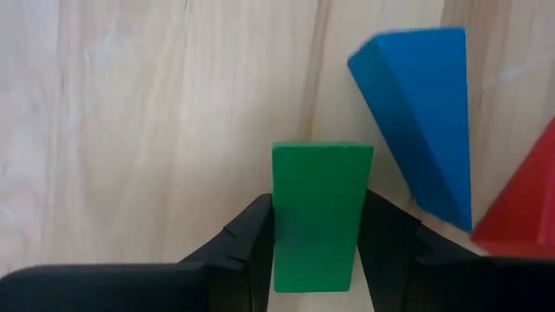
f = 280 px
Determine the physical width of the green block at pixel [321, 170]. (in millimeters) No need to be exact.
27 mm

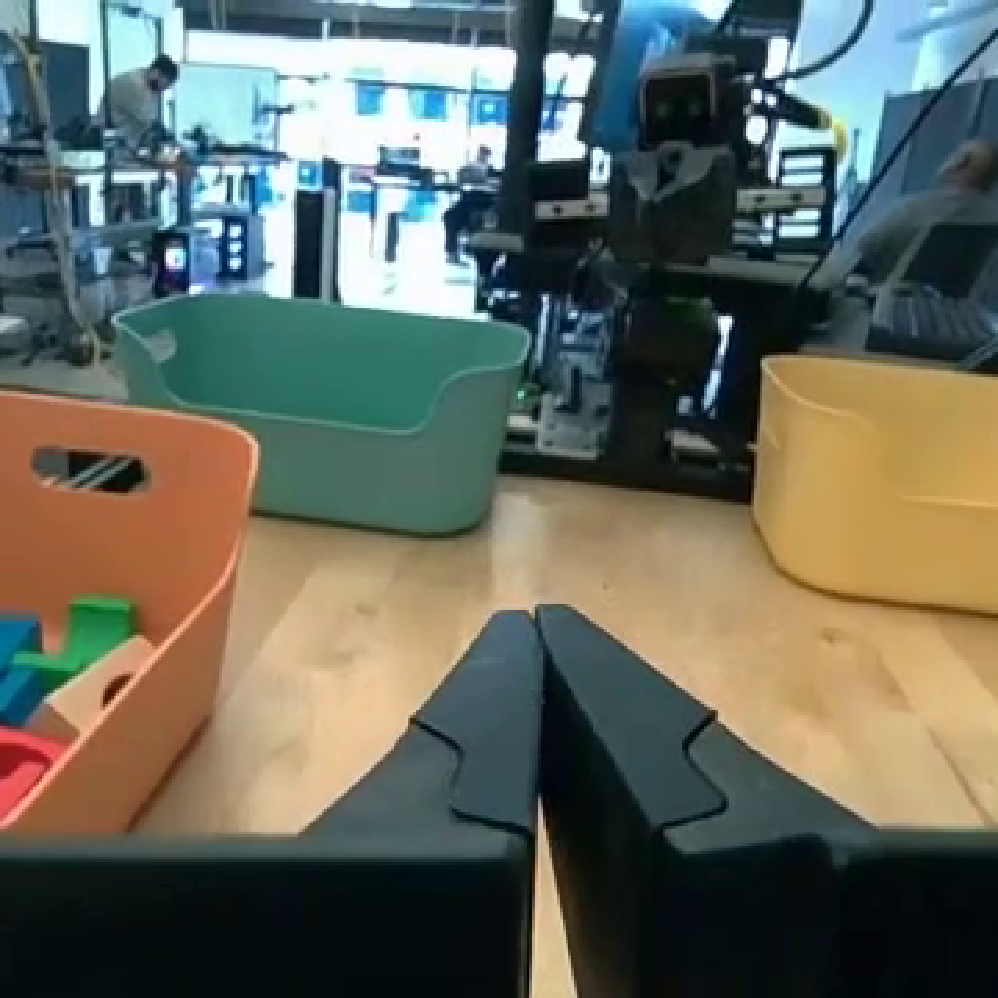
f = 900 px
Determine the physical width of the teal bin. (in millimeters) No need to be exact.
245 mm

